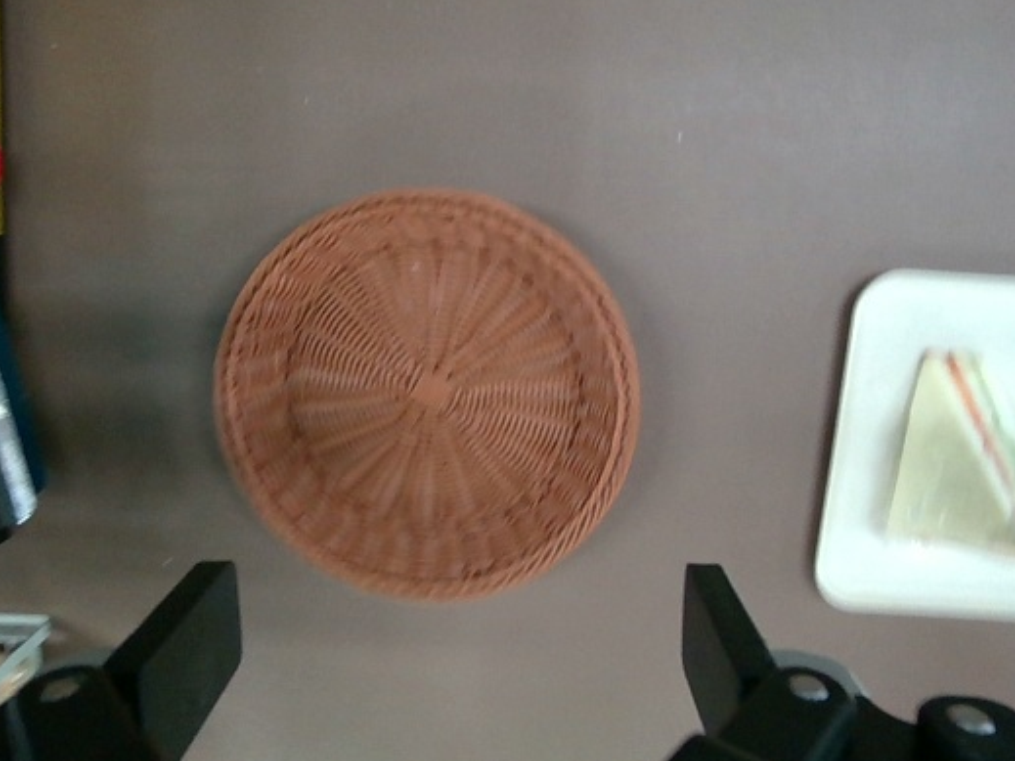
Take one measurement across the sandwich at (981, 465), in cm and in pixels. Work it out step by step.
Real size ≈ 12.2 cm
Opposite edges: (971, 545), (991, 393)
Size in the image = √((991 - 971)² + (545 - 393)²) = 153 px
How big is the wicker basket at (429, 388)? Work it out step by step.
Real size ≈ 29.0 cm
Opposite edges: (216, 395), (638, 395)
Size in the image = 638 - 216 = 422 px
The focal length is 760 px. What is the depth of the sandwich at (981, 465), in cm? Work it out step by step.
Depth = focal length · real size / size in the image = 760 · 12.2 / 153 = 60.6 cm
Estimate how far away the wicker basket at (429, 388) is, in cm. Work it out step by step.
Depth = focal length · real size / size in the image = 760 · 29.0 / 422 = 52.2 cm
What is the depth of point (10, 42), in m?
0.535
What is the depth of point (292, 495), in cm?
55.4
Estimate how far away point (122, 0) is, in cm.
53.0
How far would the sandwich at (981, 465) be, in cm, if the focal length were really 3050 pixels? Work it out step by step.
Depth = focal length · real size / size in the image = 3050 · 12.2 / 153 = 243.2 cm
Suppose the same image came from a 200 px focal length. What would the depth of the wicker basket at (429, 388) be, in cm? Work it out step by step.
Depth = focal length · real size / size in the image = 200 · 29.0 / 422 = 13.7 cm
